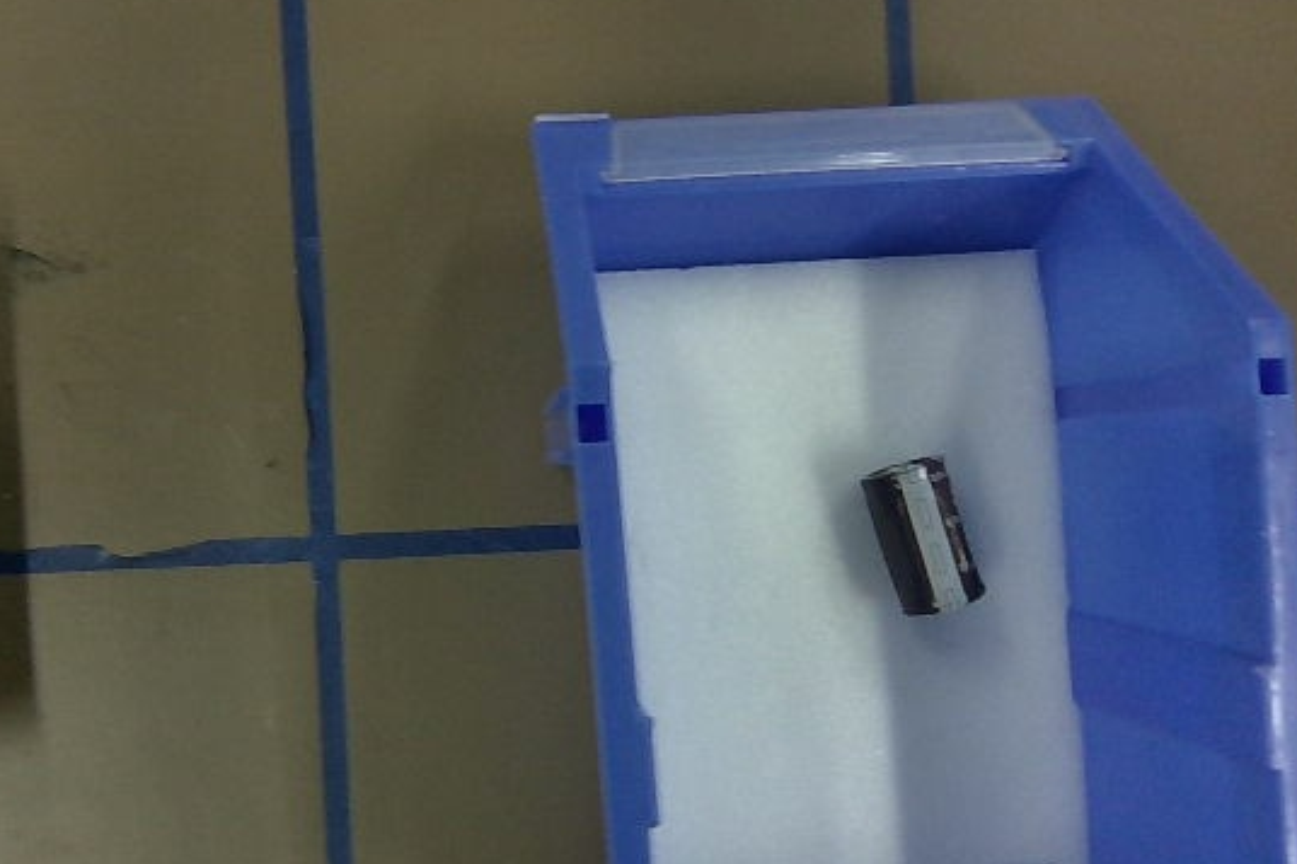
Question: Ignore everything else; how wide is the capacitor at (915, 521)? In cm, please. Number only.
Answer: 3.3

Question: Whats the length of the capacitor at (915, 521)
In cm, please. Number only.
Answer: 5.9

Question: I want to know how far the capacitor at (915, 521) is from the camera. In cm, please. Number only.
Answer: 42.4

